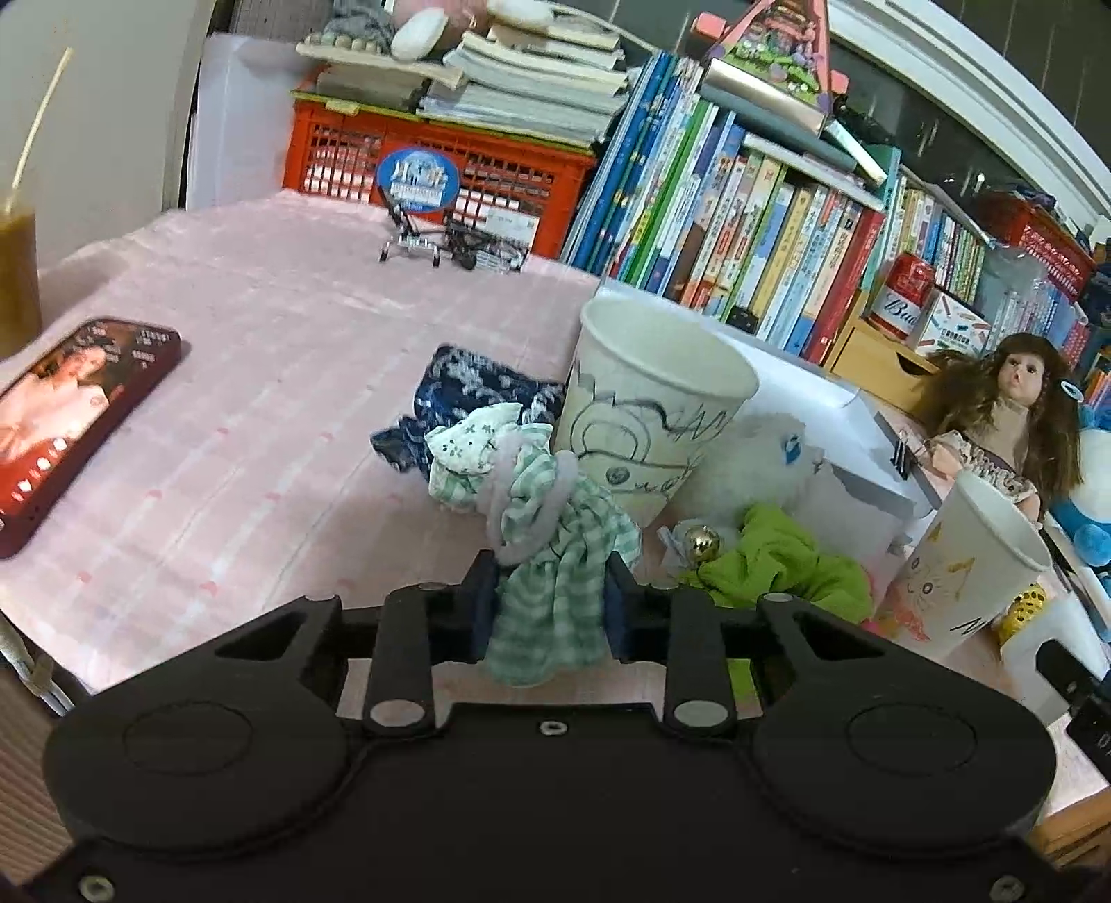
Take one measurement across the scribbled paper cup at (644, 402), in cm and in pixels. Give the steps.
Physical size ≈ 6.3 cm
Opposite edges: (576, 347), (705, 450)
Size in pixels = √((705 - 576)² + (450 - 347)²) = 165 px
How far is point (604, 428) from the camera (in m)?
0.19
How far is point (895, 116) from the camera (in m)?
0.61
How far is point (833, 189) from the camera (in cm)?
52.0
